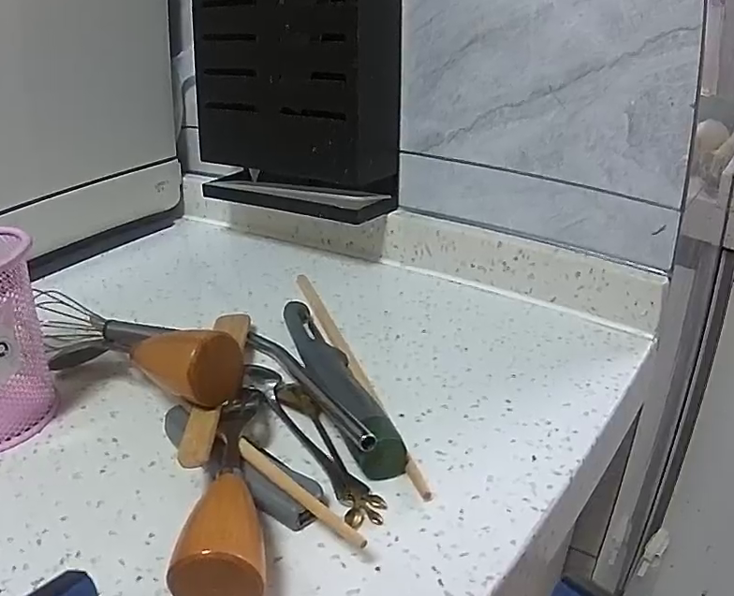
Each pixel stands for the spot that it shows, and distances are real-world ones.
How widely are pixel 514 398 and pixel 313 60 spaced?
0.892ft

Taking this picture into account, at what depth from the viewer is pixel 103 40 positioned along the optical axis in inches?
20.72

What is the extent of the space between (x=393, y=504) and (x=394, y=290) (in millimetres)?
232

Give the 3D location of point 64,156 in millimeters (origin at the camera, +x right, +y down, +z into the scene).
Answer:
(-243, -123, 527)

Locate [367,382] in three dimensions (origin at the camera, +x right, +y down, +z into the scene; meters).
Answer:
(0.000, 0.046, 0.380)

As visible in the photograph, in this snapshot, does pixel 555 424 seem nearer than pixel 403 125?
Yes

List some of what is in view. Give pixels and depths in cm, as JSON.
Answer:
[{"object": "wooden handle", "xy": [188, 363], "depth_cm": 29.7}]

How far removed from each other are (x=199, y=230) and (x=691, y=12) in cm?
45.0

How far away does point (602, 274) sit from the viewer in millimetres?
450

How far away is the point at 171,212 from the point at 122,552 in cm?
44.4

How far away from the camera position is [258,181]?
1.937ft

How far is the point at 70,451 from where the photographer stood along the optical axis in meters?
0.318

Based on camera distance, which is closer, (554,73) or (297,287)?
(554,73)

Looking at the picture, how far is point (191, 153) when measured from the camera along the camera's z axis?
64.7 cm

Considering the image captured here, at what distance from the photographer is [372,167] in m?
0.501

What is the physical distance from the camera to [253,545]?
22.8 centimetres

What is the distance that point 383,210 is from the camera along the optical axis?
525 millimetres

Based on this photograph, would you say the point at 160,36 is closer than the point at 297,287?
No
